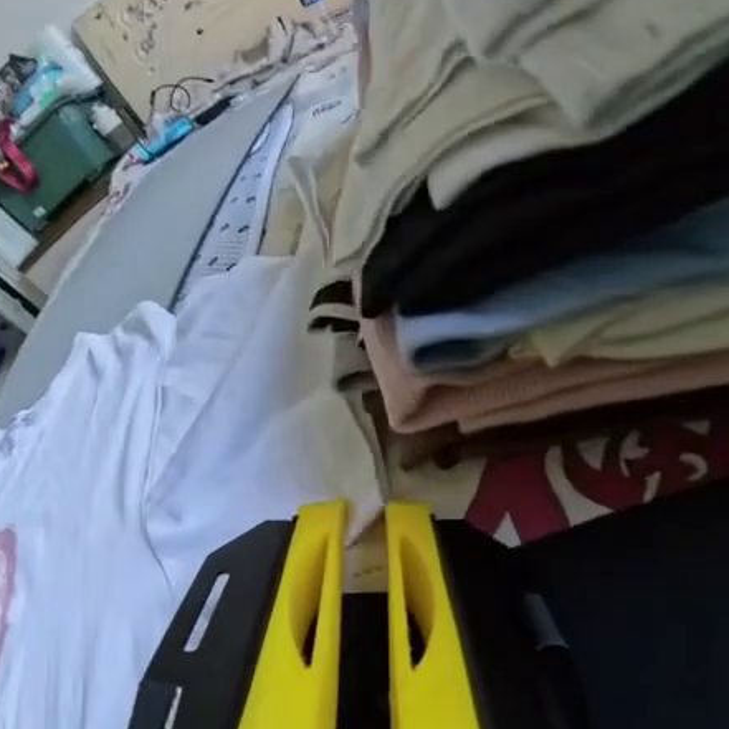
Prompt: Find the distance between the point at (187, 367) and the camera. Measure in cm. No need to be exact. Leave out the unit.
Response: 34

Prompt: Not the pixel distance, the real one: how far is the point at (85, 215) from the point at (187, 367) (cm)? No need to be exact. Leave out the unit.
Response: 218

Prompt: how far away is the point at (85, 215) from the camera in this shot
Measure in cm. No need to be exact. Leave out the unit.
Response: 202

